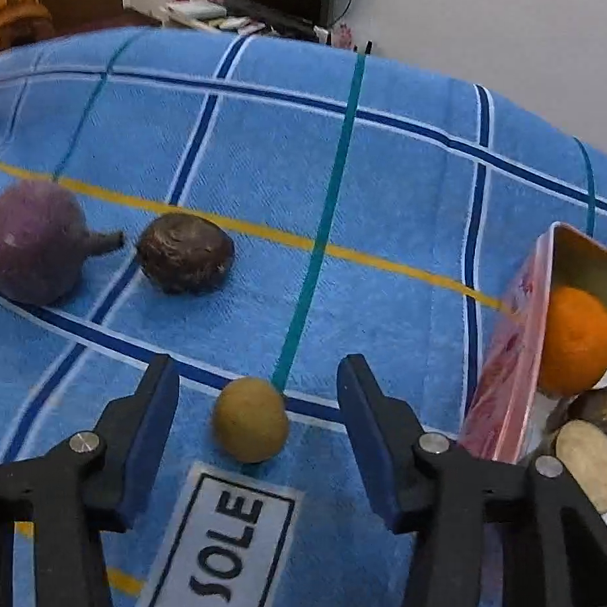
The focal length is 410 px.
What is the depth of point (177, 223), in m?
0.17
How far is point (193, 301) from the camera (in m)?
0.17
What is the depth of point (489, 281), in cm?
18.3
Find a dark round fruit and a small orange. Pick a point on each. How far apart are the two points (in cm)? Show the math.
Dark round fruit: pixel (182, 249), depth ≈ 15.7 cm
Small orange: pixel (578, 333), depth ≈ 12.0 cm
Difference across the image ≈ 15.9 cm
Depth difference = 15.7 - 12.0 = 3.7 cm
Total distance = √(difference across the image² + depth difference²) = √(15.9² + 3.7²) = 16.3 cm
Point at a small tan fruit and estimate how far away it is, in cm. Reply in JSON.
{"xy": [251, 426], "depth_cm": 11.3}
